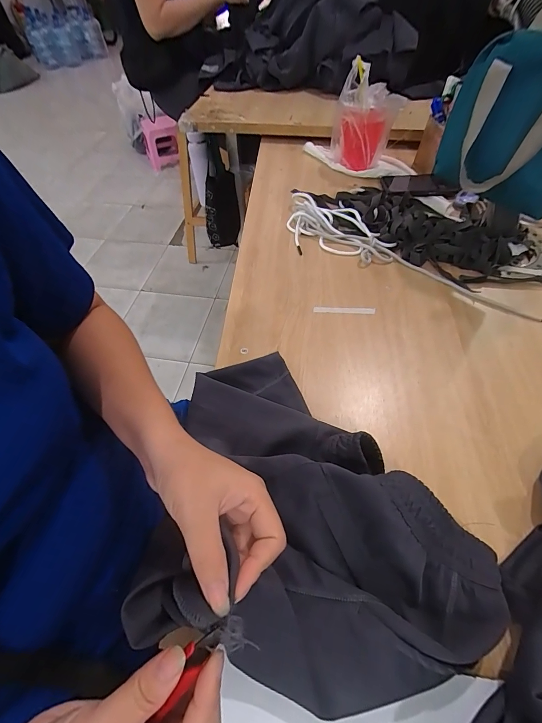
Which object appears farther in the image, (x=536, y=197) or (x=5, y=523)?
(x=536, y=197)

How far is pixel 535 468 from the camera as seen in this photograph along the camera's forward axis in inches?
14.65

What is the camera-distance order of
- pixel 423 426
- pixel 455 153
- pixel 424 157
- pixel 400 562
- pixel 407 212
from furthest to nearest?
1. pixel 424 157
2. pixel 407 212
3. pixel 455 153
4. pixel 423 426
5. pixel 400 562

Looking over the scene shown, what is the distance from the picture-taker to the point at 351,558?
0.294 m

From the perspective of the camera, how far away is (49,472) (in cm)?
23.3

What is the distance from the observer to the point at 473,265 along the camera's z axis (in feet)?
1.881

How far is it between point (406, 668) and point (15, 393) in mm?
339

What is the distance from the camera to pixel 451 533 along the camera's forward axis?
11.46 inches

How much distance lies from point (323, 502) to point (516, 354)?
36.7 cm

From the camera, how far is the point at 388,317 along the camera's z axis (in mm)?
528

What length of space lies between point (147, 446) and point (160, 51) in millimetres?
1368

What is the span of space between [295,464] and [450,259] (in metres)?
0.487

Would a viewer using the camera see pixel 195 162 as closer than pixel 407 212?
No

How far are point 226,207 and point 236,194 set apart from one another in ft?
0.219

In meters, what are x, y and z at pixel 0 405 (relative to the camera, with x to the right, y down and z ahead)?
(-0.162, 0.027, 0.198)

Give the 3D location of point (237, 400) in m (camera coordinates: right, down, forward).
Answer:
(-0.044, 0.051, 0.429)

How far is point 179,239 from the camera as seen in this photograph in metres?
2.006

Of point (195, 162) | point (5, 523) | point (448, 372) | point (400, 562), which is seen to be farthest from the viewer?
point (195, 162)

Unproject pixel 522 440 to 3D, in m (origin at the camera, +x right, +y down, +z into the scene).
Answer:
(0.300, 0.094, 0.393)

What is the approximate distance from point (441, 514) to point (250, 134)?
41.40 inches

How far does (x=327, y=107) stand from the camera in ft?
3.105

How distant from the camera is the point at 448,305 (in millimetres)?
535

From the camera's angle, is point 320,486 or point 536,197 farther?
point 536,197
